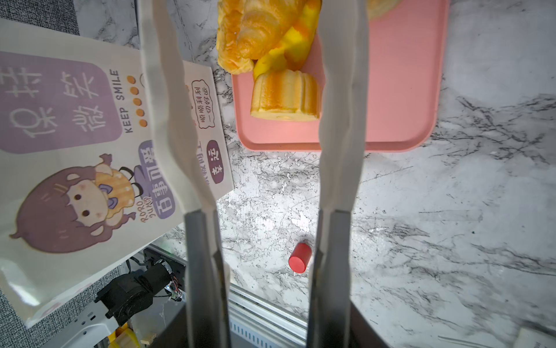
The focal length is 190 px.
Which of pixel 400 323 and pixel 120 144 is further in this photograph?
pixel 400 323

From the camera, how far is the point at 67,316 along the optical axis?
61.9cm

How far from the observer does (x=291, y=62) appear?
24.9 cm

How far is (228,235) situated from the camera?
416mm

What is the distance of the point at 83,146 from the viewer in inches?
7.48

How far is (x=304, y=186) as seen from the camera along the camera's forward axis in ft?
1.03

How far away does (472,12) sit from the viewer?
19.2 cm

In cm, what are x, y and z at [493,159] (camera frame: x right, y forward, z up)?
(23.9, 20.7, 0.7)

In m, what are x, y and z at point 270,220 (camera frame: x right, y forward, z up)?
(0.000, 0.358, -0.092)

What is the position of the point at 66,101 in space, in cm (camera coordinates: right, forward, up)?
(-18.9, 18.0, 5.7)

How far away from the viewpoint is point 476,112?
0.21 meters

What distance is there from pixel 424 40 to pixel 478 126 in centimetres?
10.3

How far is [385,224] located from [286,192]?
15.0 cm

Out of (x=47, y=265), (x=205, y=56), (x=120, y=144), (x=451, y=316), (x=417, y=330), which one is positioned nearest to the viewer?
(x=47, y=265)

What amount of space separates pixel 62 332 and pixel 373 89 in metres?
0.66

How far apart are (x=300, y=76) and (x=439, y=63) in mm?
143

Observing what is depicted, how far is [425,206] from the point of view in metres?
0.24

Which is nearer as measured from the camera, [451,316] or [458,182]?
[458,182]

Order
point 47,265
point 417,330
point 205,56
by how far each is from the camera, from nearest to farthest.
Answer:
point 47,265, point 417,330, point 205,56

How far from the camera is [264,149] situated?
318 millimetres

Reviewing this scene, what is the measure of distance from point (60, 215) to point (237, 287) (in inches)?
14.10

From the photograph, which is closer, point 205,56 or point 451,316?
point 451,316

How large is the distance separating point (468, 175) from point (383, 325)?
0.24 meters
